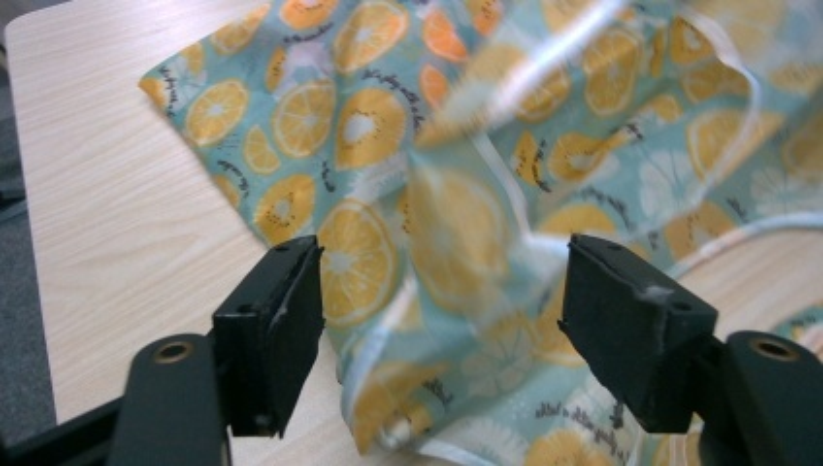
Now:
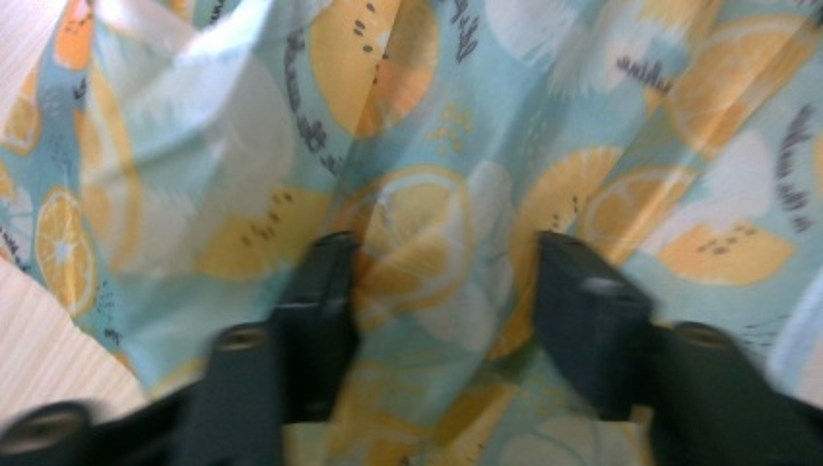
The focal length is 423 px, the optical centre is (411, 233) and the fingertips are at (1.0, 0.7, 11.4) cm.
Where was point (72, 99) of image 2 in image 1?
[280, 40]
